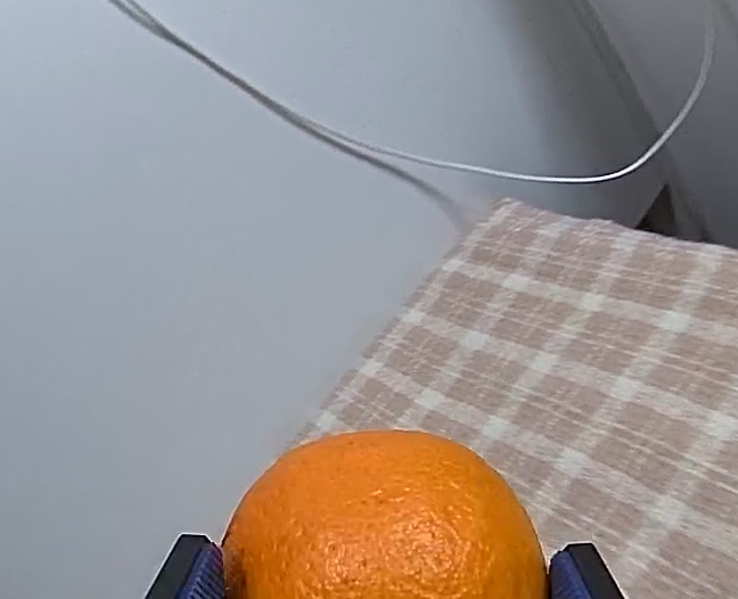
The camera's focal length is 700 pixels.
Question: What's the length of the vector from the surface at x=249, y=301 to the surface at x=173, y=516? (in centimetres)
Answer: Approximately 12.3 cm.

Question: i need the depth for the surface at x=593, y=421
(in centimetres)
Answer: Approximately 26.4 cm.

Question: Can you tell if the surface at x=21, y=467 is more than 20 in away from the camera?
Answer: No.

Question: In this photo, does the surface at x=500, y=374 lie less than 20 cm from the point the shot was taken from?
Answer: No.

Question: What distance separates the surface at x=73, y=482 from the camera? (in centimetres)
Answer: Approximately 32.3 cm.

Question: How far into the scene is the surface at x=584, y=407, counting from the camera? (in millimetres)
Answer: Approximately 273 mm.

